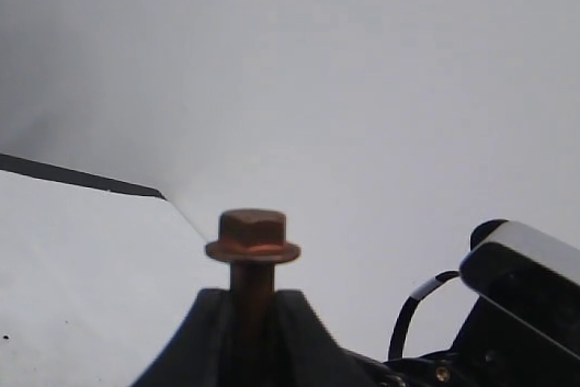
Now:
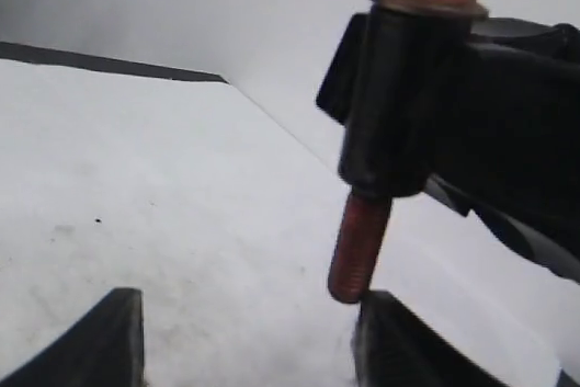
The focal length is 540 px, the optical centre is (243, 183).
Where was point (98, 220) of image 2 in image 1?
[5, 337]
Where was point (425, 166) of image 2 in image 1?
moved
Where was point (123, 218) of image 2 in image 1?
[33, 336]
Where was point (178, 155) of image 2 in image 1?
[102, 270]
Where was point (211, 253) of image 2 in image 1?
[118, 380]
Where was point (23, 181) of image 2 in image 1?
out of view
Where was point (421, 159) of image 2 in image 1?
moved
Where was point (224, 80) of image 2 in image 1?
[161, 195]
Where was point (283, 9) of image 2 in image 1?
[224, 140]
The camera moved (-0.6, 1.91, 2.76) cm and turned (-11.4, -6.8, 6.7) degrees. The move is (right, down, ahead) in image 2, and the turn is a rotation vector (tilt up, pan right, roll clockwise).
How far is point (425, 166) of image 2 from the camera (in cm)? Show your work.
Same point in image 1: it moved, so can't triangulate
Depth by eye: about 9.9 cm
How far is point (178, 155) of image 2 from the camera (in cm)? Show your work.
Same point in image 1: (102, 270)
Lens distortion: small
With the camera's turn undone = (102, 270) rotated by (11.4, 6.8, -6.7) degrees = (175, 173)
Parallax in y = 173 - 155 = 18 px
Pixels from centre = 173 - 183 = -10 px
Depth = (focal length * move down - pixels from centre * move ahead) / parallax = (540 * 1.91 - (-10) * 2.76) / 18 = (1031.4 - (-27.6)) / 18 = 1059 / 18 = 58.8 cm
